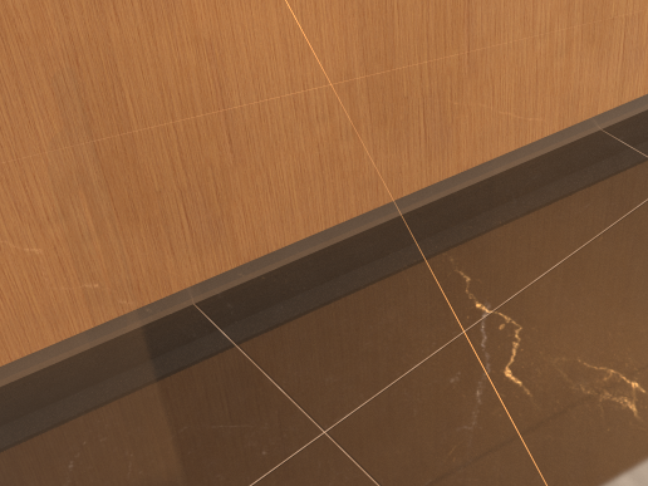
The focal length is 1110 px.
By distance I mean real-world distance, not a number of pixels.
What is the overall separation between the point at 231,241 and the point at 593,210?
186mm

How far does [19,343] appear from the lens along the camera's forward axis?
391 mm

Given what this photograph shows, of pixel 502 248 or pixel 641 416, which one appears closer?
pixel 502 248

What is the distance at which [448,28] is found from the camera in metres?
0.40

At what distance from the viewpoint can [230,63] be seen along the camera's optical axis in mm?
361

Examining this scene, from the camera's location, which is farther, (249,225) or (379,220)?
(379,220)

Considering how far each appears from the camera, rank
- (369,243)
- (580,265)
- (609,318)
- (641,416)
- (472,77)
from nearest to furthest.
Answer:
(472,77)
(369,243)
(580,265)
(609,318)
(641,416)

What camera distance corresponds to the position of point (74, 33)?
1.08 feet

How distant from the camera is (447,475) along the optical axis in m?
0.58

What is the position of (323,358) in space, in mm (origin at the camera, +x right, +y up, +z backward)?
(0, -48, -477)

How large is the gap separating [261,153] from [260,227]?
1.3 inches

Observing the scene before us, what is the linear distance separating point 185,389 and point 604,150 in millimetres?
206

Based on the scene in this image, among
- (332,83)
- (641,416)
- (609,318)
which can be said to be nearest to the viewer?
(332,83)

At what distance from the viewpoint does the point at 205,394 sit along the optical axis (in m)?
0.45

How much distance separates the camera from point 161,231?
0.39 meters

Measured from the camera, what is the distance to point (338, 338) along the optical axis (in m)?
0.47

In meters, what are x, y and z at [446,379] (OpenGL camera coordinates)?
(0.06, -0.06, -0.53)

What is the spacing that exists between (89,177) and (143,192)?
0.02m

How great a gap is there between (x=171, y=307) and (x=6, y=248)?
2.8 inches

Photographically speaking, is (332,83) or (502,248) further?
(502,248)

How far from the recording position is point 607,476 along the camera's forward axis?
2.23 feet

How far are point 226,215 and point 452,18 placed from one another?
107mm

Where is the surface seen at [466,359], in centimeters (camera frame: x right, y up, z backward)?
(7, -6, -53)
